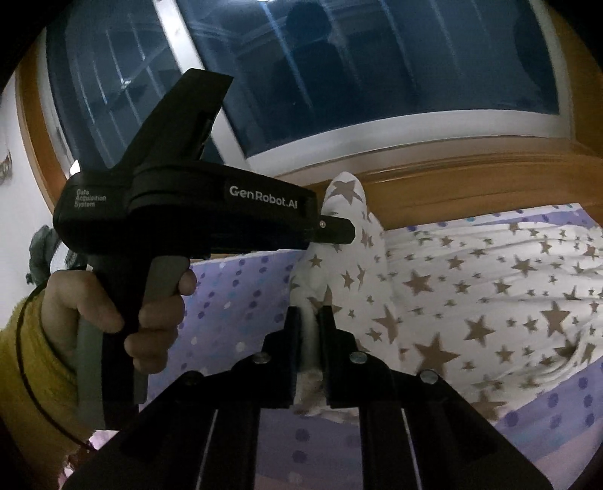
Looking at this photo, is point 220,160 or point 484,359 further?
point 220,160

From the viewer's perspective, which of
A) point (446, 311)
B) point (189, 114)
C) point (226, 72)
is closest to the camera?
point (189, 114)

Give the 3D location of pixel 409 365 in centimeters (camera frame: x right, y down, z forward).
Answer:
(8.9, 9.4, 16.8)

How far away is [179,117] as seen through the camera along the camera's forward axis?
0.08m

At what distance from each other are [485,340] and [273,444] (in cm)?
20.9

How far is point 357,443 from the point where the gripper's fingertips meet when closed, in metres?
0.12

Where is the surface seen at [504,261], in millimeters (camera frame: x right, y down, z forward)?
(227, 8, 194)

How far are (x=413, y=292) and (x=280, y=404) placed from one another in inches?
7.72

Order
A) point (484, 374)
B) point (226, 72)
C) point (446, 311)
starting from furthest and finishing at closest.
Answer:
1. point (226, 72)
2. point (446, 311)
3. point (484, 374)

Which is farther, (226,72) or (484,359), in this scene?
(226,72)

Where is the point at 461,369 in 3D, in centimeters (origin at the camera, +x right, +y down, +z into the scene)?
(12.9, 9.5, 14.3)

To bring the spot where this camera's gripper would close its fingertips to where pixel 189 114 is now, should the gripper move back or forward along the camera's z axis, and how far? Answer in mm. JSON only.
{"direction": "back", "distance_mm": 44}

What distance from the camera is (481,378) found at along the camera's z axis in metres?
0.13

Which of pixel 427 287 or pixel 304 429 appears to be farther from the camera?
pixel 427 287

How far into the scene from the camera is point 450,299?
0.643 feet

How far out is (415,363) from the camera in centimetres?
16.7

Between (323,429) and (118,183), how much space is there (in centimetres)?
21.1

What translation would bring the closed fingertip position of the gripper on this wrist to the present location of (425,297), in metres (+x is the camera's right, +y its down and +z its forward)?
(0.120, 0.007, 0.081)

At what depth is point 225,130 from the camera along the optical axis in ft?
1.29

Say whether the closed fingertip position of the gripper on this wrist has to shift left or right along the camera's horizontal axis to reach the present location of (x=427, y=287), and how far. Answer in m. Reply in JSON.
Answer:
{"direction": "right", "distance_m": 0.127}

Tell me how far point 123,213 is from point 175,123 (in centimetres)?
4.9

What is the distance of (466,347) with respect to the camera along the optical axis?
155mm

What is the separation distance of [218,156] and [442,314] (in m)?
0.47

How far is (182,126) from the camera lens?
8.4 cm

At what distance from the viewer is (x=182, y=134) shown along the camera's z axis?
8.3 centimetres

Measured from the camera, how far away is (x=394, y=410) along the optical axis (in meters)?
0.06
